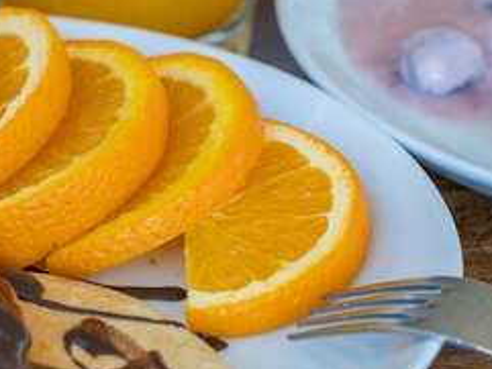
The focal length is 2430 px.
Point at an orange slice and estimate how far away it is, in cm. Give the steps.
Position in the image: (80, 157)
Opposite edges: (1, 266), (150, 64)
Span in pixels = sqrt((150 - 1)^2 + (266 - 64)^2) = 251 px
Real span ≈ 5.6 cm
Depth = focal length * real span / span in pixels = 2430 * 5.6 / 251 = 54.2 cm
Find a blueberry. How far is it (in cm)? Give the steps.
Position in the image: (441, 60)
Opposite edges: (399, 62), (486, 60)
Span in pixels = sqrt((486 - 399)^2 + (62 - 60)^2) = 87 px
Real span ≈ 2.2 cm
Depth = focal length * real span / span in pixels = 2430 * 2.2 / 87 = 61.4 cm
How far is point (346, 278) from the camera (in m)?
0.535
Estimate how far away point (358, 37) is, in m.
0.643
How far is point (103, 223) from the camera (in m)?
0.543
